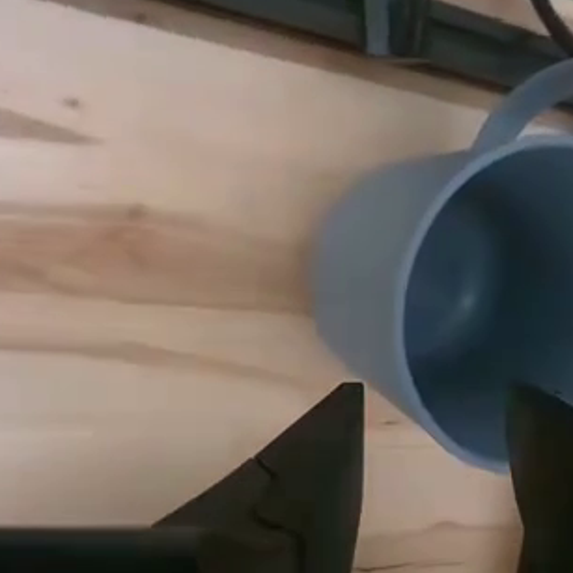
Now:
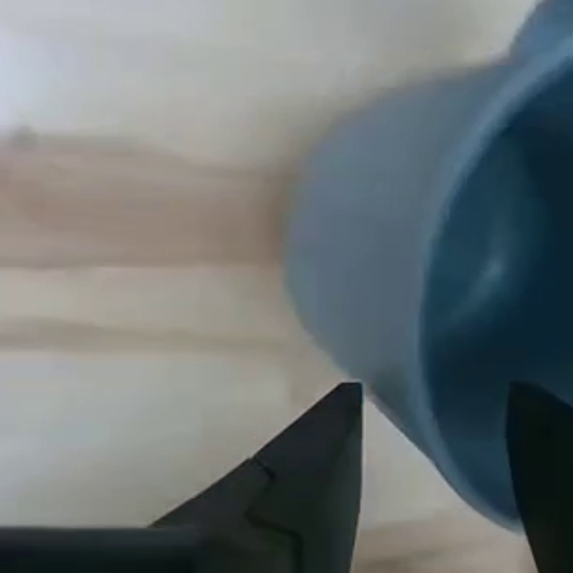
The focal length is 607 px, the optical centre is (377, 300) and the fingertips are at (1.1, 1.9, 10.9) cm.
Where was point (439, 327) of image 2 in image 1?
[425, 344]
